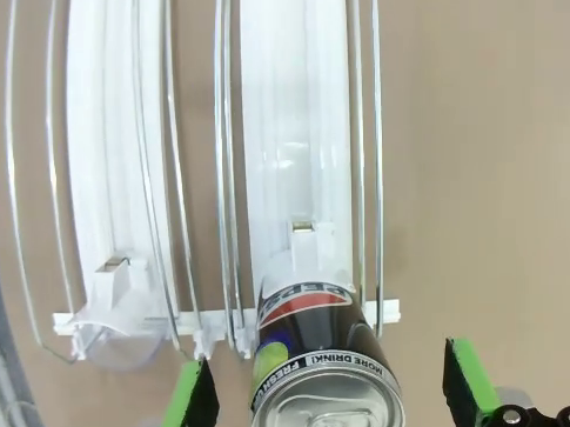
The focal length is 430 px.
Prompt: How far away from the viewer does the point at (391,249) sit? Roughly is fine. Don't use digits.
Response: Twenty-eight centimetres.

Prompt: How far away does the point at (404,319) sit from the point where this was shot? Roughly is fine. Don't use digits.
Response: Twenty-nine centimetres.

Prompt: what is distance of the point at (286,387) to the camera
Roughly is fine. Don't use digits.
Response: Thirteen centimetres.

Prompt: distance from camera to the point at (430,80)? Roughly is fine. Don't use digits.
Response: Twenty-six centimetres.

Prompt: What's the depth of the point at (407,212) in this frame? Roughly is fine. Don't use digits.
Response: Twenty-seven centimetres.

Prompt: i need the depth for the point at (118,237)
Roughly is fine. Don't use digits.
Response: Twenty-seven centimetres.

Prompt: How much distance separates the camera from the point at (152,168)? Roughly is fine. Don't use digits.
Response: Twenty-six centimetres.

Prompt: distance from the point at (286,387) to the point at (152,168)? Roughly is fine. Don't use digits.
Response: Seventeen centimetres.

